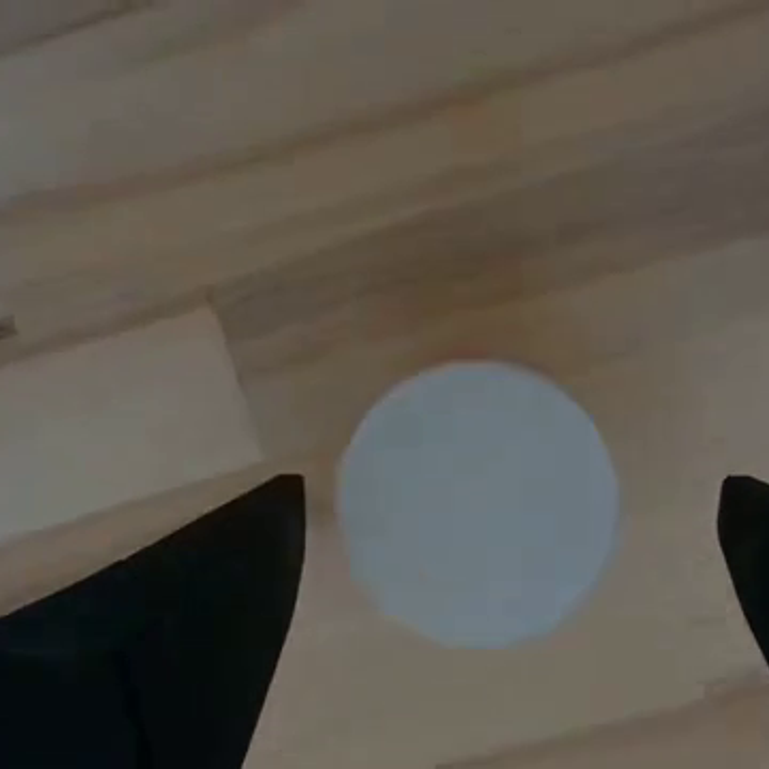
**Where along the depth axis is the round white cap, counting from the camera? Use a full sentence.**
The camera sees the round white cap at a depth of 11 cm.

**Before the grasp: does the round white cap fit within a 2 cm grip aperture? Answer yes or no.**
No.

